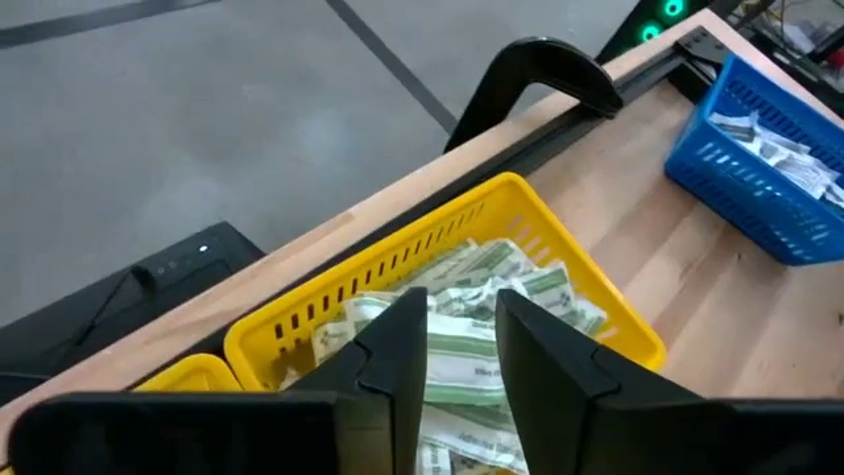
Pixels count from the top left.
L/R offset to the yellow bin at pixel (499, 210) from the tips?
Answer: right: 2.7 cm
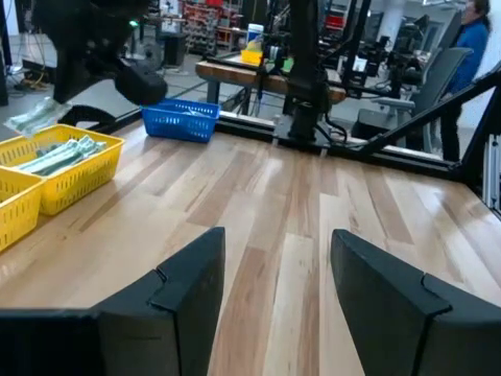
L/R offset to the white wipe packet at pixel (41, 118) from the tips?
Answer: left: 27.6 cm
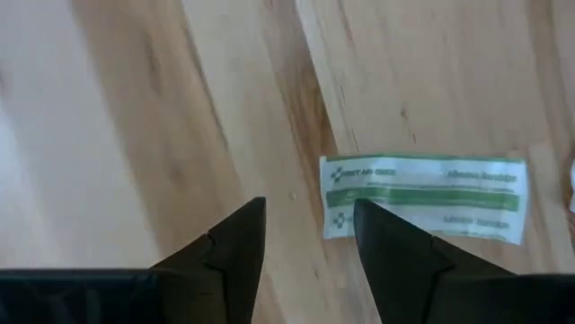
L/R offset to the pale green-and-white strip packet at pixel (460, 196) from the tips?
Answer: right: 6.3 cm
